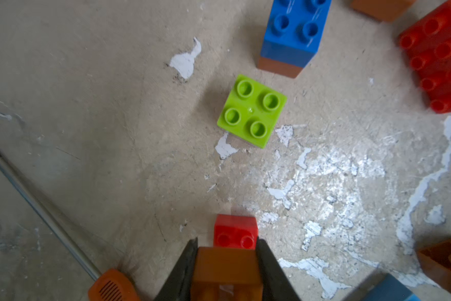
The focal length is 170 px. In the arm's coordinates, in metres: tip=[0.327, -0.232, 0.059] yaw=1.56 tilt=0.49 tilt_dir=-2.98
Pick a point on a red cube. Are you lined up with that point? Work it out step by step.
Red cube: at (235, 229)
Spot straight below the gripper: (228, 249)
Gap right in the picture ≈ 0.003 m
Gap up in the picture ≈ 0.000 m
Picture right, in the arm's axes = (cos(yaw), sin(yaw)) = (cos(1.56), sin(1.56)) = (0.011, 1.000)
Picture up, in the arm's axes = (-sin(yaw), cos(yaw)) = (-1.000, 0.011)
Move = gap right * picture right + gap up * picture up = 0.003 * (0.011, 1.000) + 0.000 * (-1.000, 0.011) = (0.000, 0.003) m
Target = tip + move = (0.327, -0.232) + (0.000, 0.003) = (0.327, -0.229) m
Distance to move = sqrt(0.000^2 + 0.003^2) = 0.003 m
Lined up (within 0.02 m)? 0.003 < 0.02, so yes
